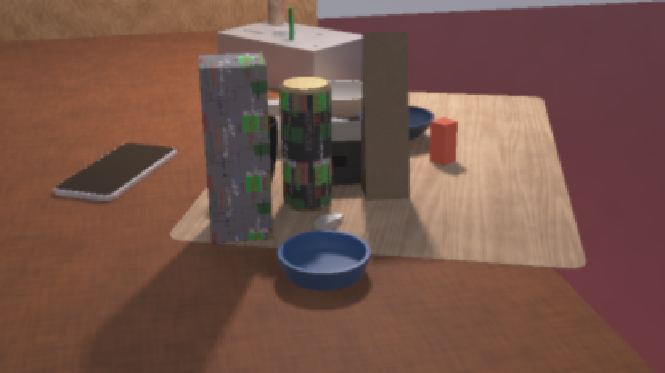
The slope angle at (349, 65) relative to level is 90 degrees.
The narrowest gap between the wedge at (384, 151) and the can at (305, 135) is 37mm.
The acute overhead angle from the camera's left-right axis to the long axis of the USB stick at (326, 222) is 53 degrees.
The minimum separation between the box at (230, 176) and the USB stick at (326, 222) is 42mm.
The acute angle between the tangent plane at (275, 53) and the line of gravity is 1 degree.
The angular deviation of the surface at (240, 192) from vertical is 0 degrees.
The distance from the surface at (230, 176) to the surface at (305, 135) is 96mm.
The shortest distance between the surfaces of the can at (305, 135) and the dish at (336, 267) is 83mm.
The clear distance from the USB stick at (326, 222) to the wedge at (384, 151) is 55mm.
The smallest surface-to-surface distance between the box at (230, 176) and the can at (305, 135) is 26mm.
